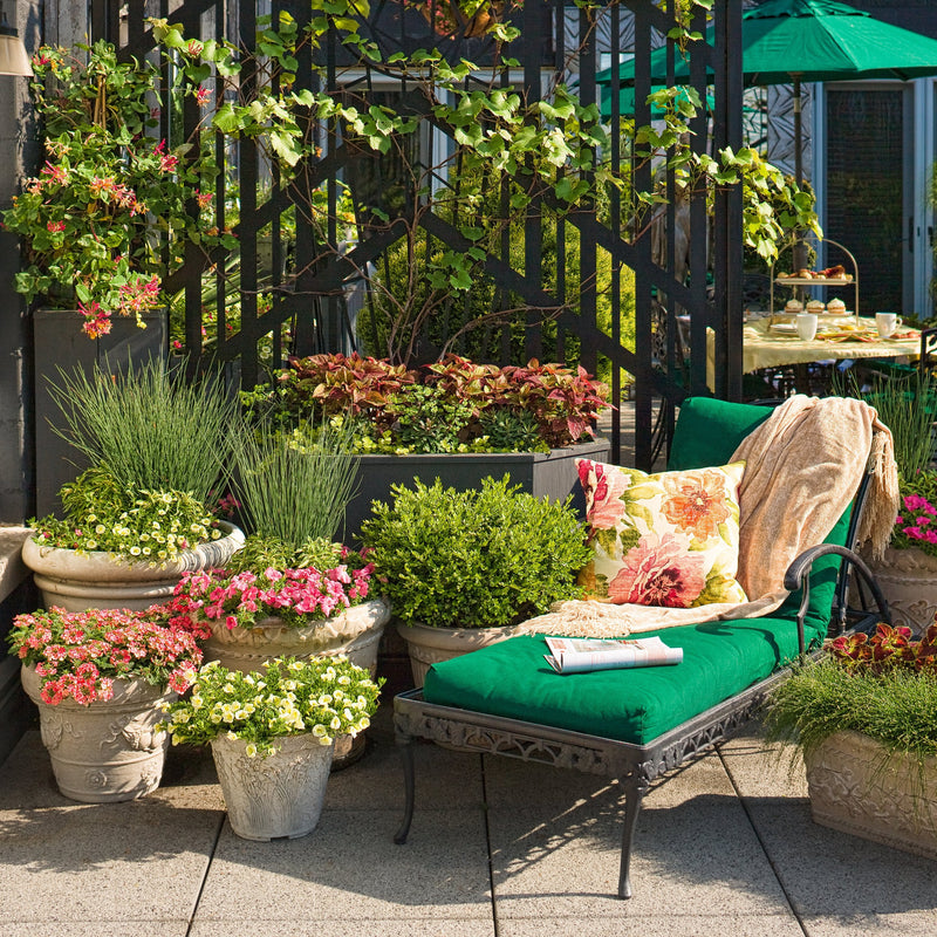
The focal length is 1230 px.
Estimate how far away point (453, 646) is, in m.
3.709
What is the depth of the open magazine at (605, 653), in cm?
318.0
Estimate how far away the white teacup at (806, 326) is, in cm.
626.2
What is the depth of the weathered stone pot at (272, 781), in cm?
322.0
